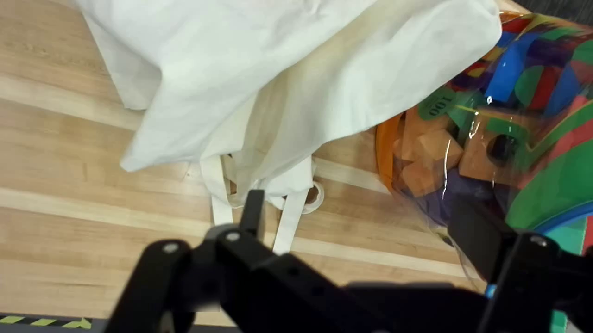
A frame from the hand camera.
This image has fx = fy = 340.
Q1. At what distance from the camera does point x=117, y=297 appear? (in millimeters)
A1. 486 mm

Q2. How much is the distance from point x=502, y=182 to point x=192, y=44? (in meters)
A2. 0.325 m

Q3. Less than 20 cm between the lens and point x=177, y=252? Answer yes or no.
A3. yes

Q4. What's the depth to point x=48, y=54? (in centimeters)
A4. 32.8 cm

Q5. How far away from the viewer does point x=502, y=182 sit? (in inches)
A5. 13.9 in

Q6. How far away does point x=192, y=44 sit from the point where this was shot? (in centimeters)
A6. 23.2 cm

